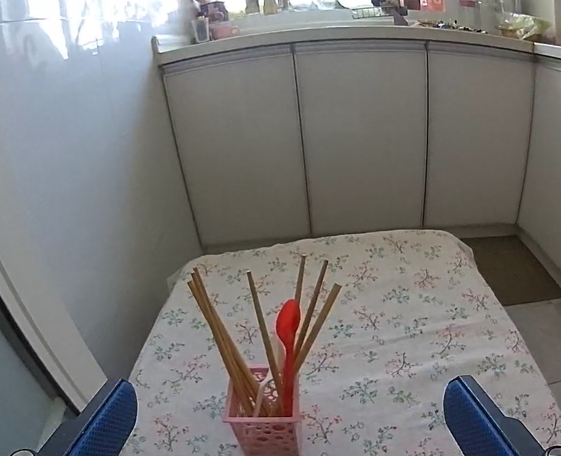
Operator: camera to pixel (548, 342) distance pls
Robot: Approx. 82.3 centimeters.
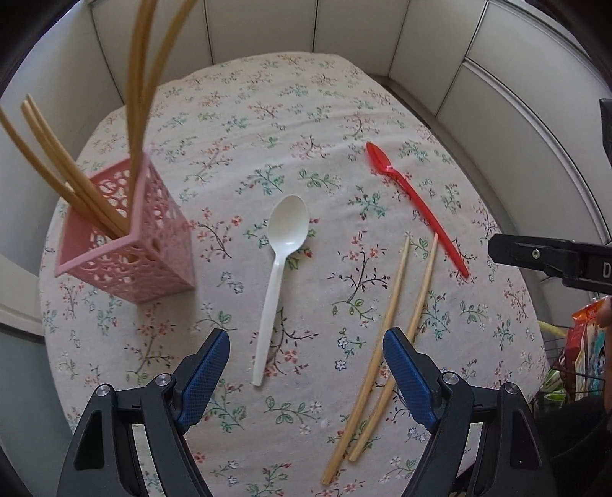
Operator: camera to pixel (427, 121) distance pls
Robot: Approx. 81.3 centimeters.
